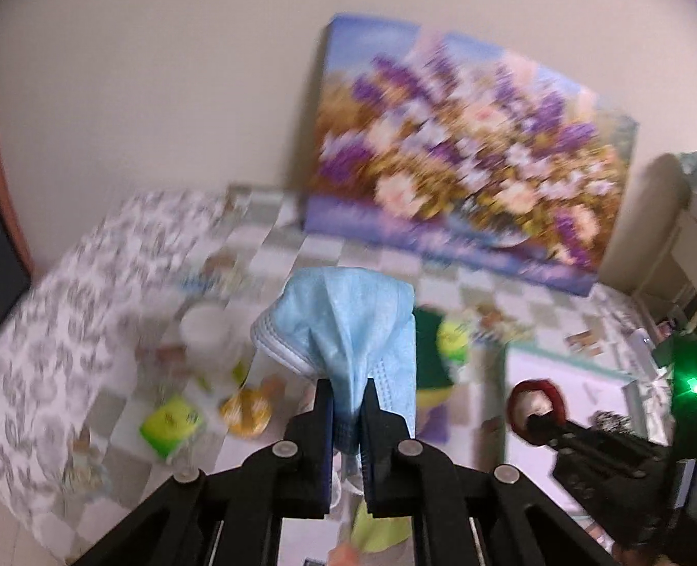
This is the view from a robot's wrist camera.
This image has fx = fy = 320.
Locate the light blue face mask with one point.
Answer:
(343,314)
Estimate the real-world distance between the point at (85,306) and the point at (400,94). Measure in mm. No need to be exact. Leave out the unit.
Answer:
603
Need depth of the point at (536,197) from the camera. Measure in mm. No need to be exact. Leave out the unit.
Answer:
467
